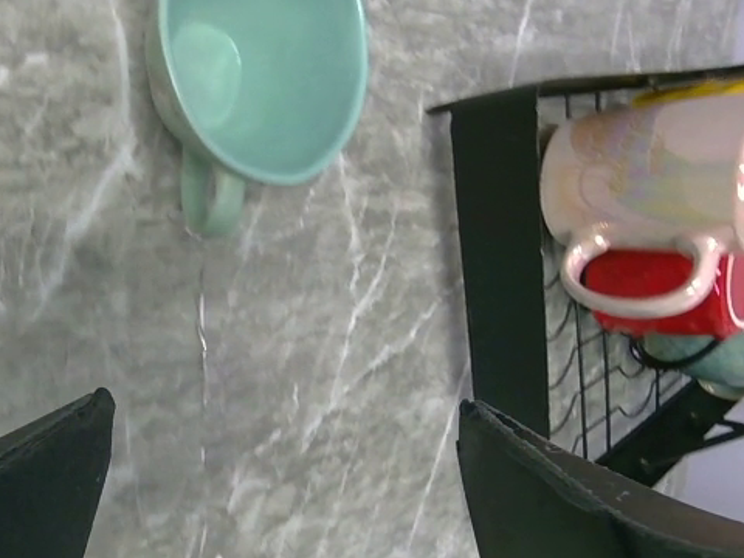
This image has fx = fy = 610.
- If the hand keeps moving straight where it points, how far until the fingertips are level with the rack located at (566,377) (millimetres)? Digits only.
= 182
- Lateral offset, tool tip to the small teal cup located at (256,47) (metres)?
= left: 0.018
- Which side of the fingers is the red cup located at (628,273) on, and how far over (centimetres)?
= right: 21.7
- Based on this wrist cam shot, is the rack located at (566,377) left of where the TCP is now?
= no
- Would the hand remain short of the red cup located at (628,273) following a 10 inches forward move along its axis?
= no
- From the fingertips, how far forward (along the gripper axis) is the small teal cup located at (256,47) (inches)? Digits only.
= 6.8
